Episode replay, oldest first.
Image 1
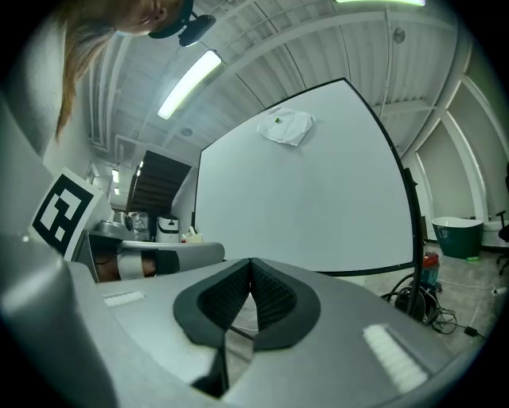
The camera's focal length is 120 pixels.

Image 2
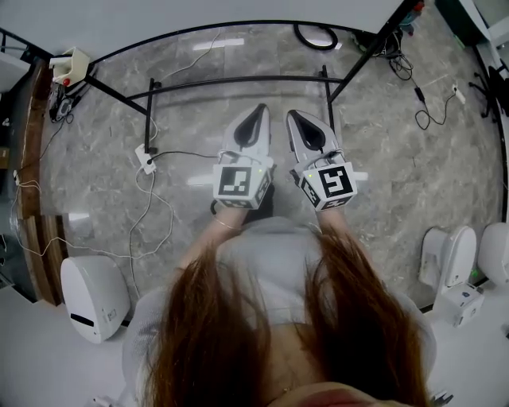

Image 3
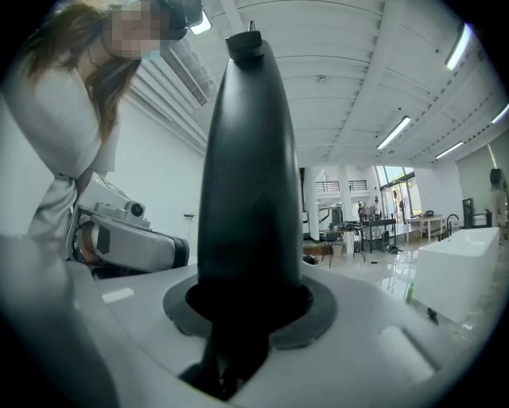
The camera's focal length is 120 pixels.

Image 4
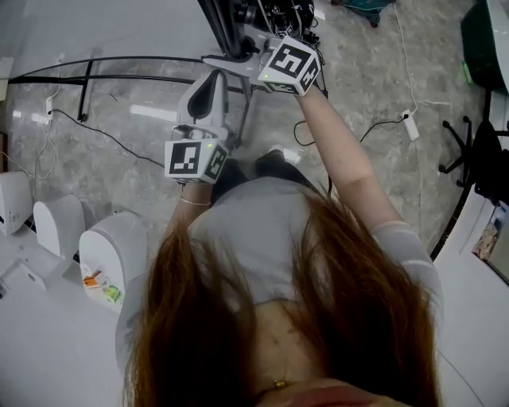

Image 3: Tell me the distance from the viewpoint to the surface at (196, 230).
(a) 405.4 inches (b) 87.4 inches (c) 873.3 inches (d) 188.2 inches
b
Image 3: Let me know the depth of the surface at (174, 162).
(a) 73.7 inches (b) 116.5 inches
a
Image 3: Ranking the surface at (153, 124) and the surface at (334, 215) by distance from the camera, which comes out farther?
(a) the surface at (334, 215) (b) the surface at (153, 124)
a
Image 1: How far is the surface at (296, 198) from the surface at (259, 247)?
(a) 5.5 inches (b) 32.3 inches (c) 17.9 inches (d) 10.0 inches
d
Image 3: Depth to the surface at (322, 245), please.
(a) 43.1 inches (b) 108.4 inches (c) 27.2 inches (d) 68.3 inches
b
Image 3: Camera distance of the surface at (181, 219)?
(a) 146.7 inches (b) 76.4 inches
b
